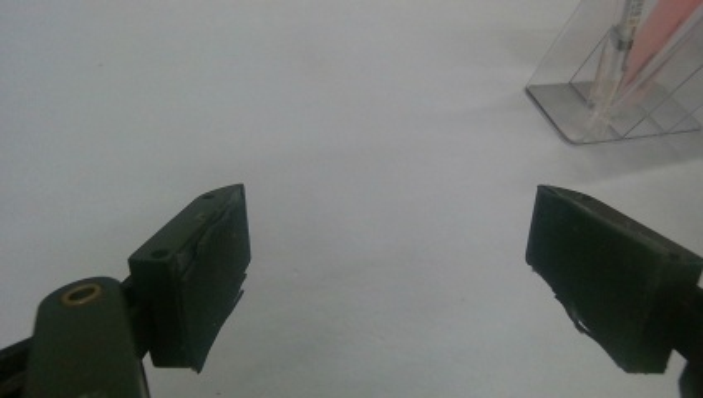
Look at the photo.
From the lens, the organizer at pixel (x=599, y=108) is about 23 cm away.
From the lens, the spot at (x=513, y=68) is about 27 cm away.
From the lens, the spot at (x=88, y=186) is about 16 cm away.
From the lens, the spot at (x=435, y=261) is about 17 cm away.
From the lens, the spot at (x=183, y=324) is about 6 cm away.
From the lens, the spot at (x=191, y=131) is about 19 cm away.
